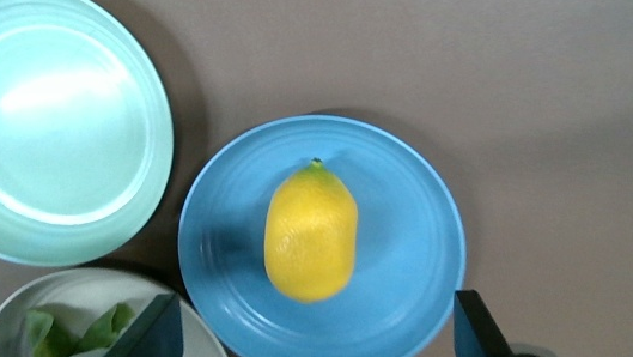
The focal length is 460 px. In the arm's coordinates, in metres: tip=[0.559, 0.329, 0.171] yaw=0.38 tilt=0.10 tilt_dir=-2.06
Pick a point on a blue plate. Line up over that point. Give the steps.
Blue plate: at (355, 336)
Going straight down, the gripper lands at: (347, 183)
Error right in the picture: about 0.004 m
Error up in the picture: about -0.125 m
Picture right, in the arm's axes = (cos(yaw), sin(yaw)) = (cos(0.38), sin(0.38)) = (0.929, 0.371)
Picture up, in the arm's axes = (-sin(yaw), cos(yaw)) = (-0.371, 0.929)
Move = error right * picture right + error up * picture up = 0.004 * (0.929, 0.371) + (-0.125) * (-0.371, 0.929) = (0.050, -0.115) m
Goal = tip + move = (0.559, 0.329) + (0.050, -0.115) = (0.609, 0.214) m
Length of the move = sqrt(0.050^2 + (-0.115)^2) = 0.125 m
Lined up before the move (within 0.02 m)? 0.125 >= 0.02, so no
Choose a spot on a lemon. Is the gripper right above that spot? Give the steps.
Lemon: at (311, 228)
Going straight down, the gripper lands at: (347, 183)
Error right in the picture: about -0.020 m
Error up in the picture: about -0.020 m
Picture right, in the arm's axes = (cos(yaw), sin(yaw)) = (cos(0.38), sin(0.38)) = (0.929, 0.371)
Picture up, in the arm's axes = (-sin(yaw), cos(yaw)) = (-0.371, 0.929)
Move = error right * picture right + error up * picture up = -0.020 * (0.929, 0.371) + (-0.020) * (-0.371, 0.929) = (-0.011, -0.026) m
Goal = tip + move = (0.559, 0.329) + (-0.011, -0.026) = (0.548, 0.303) m
Length of the move = sqrt((-0.011)^2 + (-0.026)^2) = 0.028 m
Lined up (within 0.02 m)? 0.028 >= 0.02, so no
